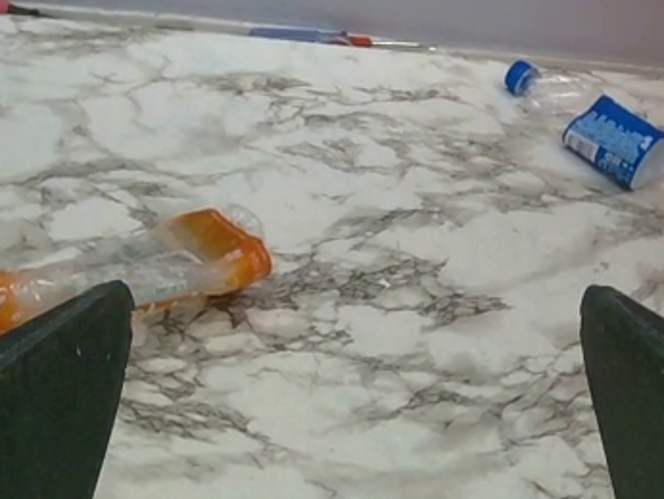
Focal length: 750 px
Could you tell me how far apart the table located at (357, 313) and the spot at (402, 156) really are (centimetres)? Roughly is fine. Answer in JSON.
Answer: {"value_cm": 18}
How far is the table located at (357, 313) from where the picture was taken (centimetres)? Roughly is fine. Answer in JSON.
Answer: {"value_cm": 50}
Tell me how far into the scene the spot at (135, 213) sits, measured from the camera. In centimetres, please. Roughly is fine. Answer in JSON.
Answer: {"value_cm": 53}
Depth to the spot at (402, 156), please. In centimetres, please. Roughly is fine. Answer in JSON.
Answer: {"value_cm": 63}
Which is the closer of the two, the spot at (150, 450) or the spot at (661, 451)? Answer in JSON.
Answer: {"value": "spot at (661, 451)"}
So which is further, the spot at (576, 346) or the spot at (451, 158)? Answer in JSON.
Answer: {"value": "spot at (451, 158)"}
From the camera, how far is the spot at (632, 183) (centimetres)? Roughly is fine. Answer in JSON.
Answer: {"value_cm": 64}
